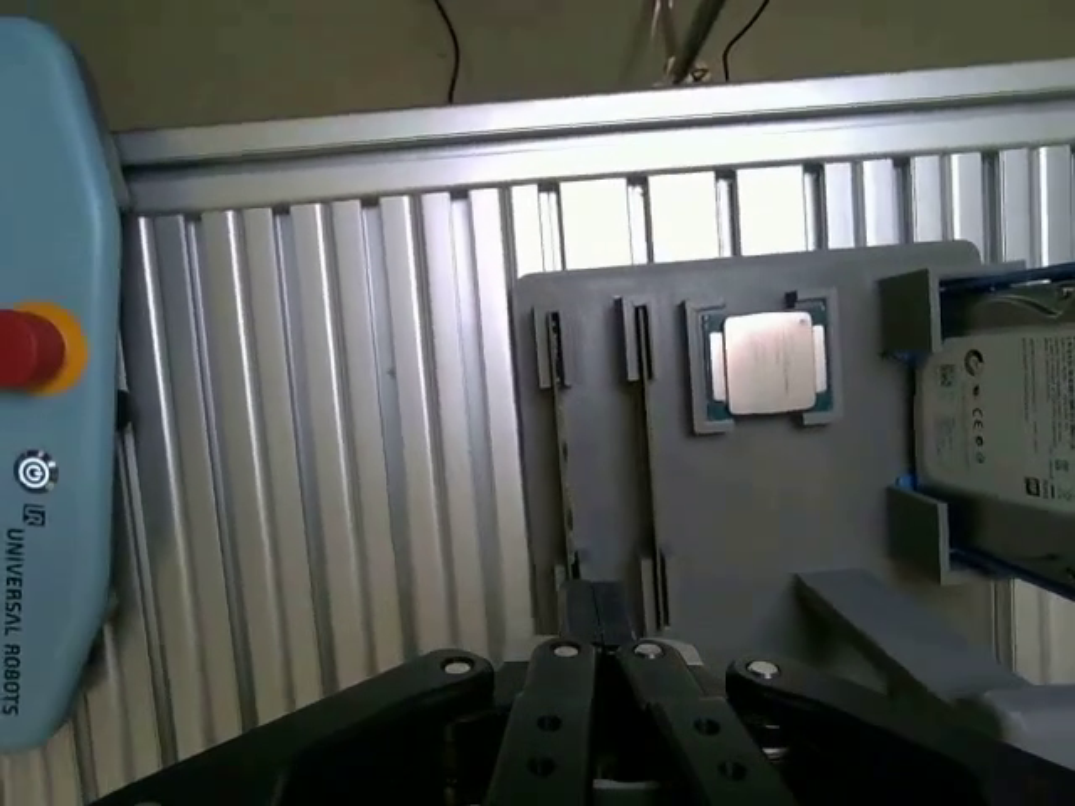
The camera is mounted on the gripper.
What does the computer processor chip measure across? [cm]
3.9 cm
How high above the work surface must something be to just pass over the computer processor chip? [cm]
1.9 cm
